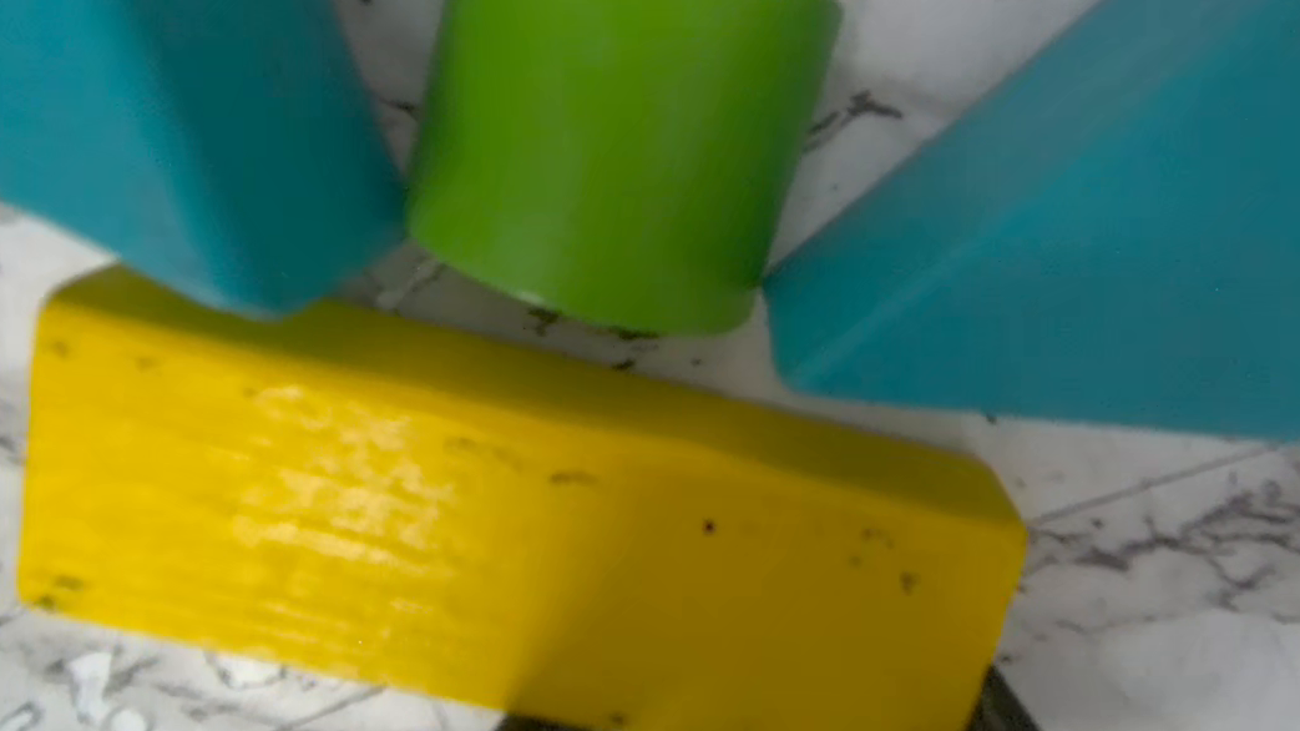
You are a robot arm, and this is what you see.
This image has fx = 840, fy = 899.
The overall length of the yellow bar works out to 3.6 inches.
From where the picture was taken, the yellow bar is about 3.1 inches away.
